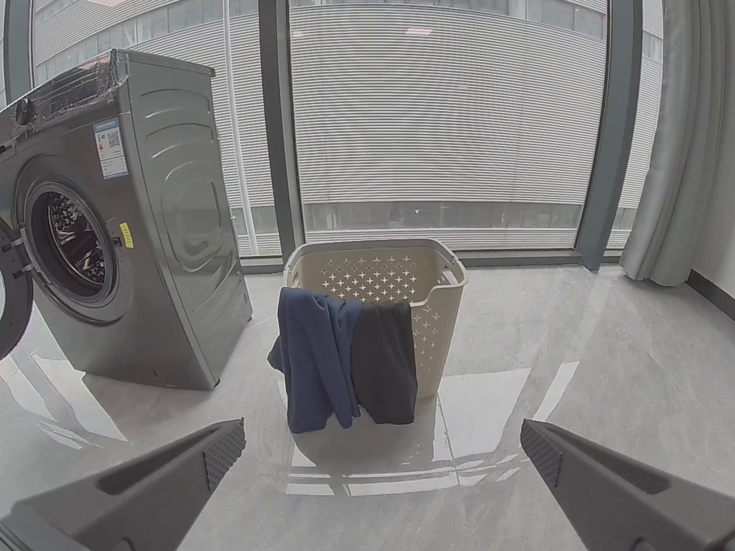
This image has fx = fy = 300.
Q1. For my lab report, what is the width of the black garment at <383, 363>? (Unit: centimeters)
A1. About 13.2 cm

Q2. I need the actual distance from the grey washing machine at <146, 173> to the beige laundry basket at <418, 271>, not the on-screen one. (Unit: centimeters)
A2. About 68.9 cm

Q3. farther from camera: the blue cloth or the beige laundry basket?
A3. The beige laundry basket

